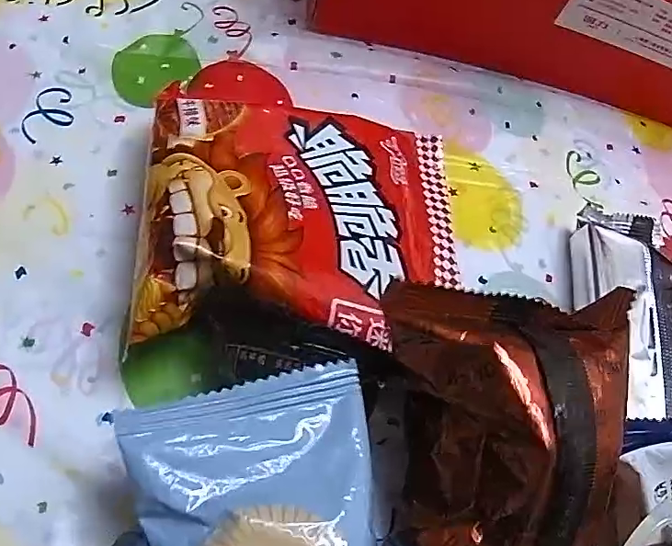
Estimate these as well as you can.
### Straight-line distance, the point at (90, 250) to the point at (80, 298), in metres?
0.017 m.

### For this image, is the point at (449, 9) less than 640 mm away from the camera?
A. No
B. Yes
B.

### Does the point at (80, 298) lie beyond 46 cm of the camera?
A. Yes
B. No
B.

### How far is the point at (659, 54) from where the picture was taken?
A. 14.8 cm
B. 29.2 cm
B.

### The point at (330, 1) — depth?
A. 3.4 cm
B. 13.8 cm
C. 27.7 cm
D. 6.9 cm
C.

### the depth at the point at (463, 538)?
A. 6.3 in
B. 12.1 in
A.

